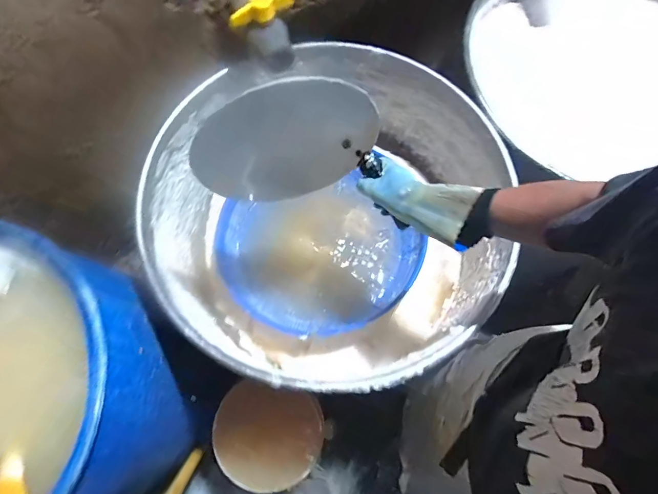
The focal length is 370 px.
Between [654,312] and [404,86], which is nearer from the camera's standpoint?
[654,312]

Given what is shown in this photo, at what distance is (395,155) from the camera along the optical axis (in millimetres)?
1165

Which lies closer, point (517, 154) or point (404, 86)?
point (517, 154)

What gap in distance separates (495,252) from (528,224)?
31.7 cm

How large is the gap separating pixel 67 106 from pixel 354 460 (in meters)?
1.36

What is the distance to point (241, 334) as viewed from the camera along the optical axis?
3.245 ft

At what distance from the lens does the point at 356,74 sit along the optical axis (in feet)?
3.15

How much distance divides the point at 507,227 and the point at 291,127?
39.6cm

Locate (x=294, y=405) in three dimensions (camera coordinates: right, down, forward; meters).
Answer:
(-0.091, 0.414, 0.975)

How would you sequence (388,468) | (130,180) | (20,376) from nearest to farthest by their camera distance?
(20,376) → (130,180) → (388,468)

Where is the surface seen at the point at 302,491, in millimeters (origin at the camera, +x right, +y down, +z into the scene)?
(-86, 792, 1204)

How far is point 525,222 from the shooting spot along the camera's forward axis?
1.702 ft

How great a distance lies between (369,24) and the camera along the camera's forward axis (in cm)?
144.4

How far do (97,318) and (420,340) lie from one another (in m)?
0.72

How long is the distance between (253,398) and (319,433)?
0.623 feet

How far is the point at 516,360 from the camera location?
448 mm

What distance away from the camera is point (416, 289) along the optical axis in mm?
1066

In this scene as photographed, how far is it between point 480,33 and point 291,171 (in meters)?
0.92

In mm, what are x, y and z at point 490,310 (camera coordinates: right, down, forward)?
(309, 121, 712)

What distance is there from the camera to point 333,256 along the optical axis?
3.522 ft

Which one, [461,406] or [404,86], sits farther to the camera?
[404,86]

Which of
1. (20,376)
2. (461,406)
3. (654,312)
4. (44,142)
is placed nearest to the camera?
(654,312)

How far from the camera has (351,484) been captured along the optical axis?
1.23m
